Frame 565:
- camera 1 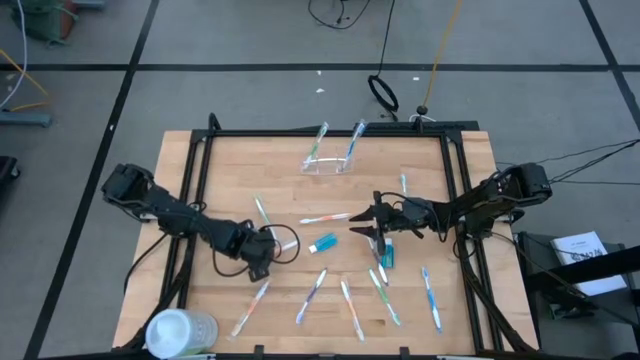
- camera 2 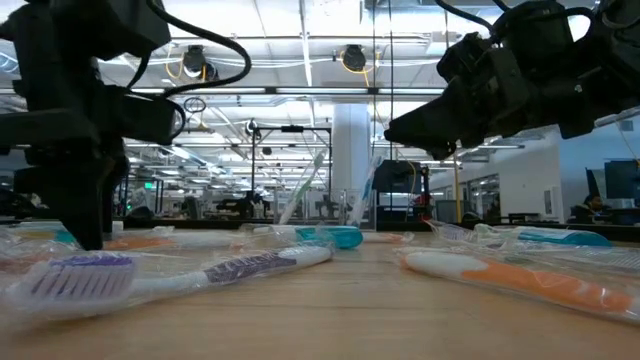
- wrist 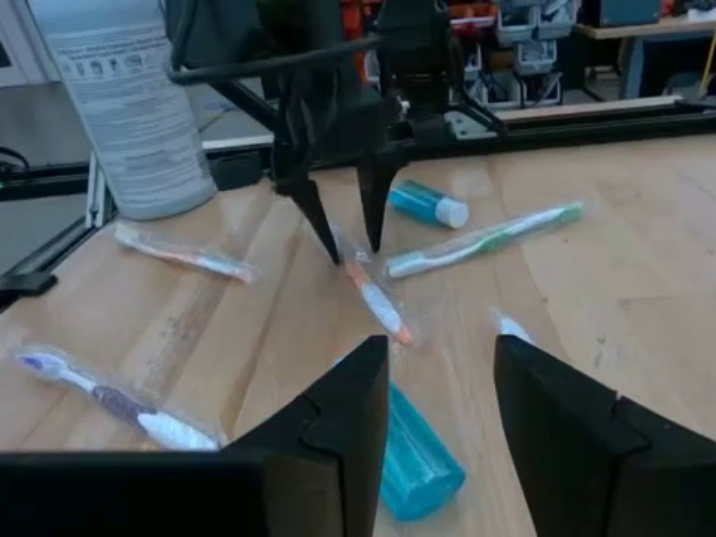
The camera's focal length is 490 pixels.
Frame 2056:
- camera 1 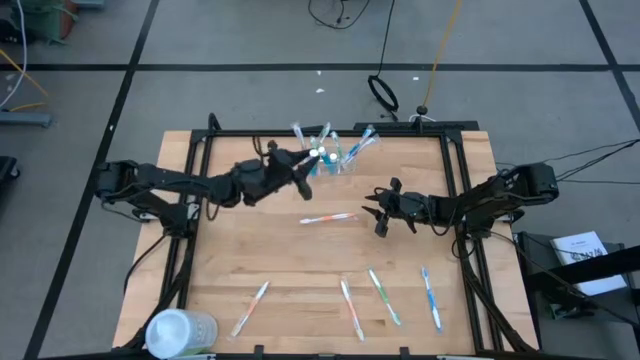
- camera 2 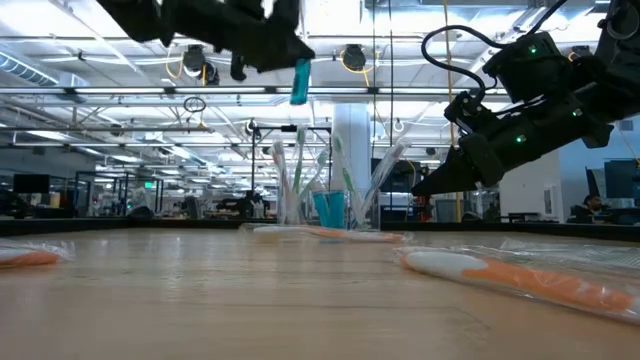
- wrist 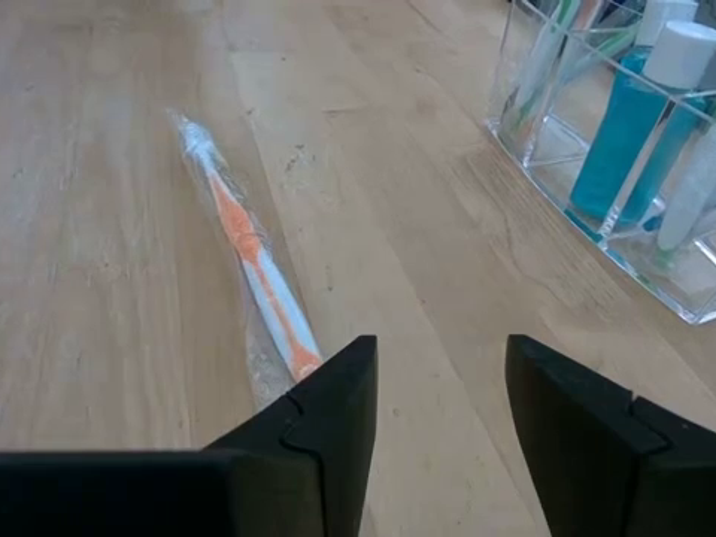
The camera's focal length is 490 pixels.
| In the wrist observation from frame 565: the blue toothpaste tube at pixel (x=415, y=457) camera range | 20.7cm |
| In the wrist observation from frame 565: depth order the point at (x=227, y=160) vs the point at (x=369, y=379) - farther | the point at (x=227, y=160) |
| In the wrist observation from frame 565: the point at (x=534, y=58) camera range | 194.4cm |
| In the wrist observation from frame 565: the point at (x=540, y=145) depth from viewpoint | 56.4cm |
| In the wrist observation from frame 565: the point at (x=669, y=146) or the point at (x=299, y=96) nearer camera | the point at (x=299, y=96) |
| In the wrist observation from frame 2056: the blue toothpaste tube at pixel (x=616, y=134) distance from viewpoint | 21.6cm |
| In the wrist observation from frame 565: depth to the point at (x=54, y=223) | 64.1cm |
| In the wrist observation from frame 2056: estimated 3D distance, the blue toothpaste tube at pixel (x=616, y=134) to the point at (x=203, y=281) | 19.6cm |
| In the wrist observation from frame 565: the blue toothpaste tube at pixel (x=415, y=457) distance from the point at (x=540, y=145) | 46.6cm |
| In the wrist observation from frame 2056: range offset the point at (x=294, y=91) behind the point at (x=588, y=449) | 26.5cm |
